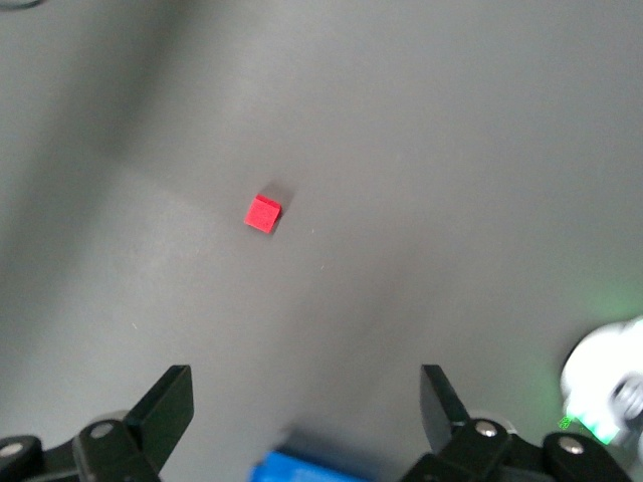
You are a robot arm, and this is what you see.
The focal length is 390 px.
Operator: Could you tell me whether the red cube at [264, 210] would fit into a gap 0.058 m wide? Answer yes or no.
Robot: Yes
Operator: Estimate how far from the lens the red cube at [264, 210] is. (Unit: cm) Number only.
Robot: 51
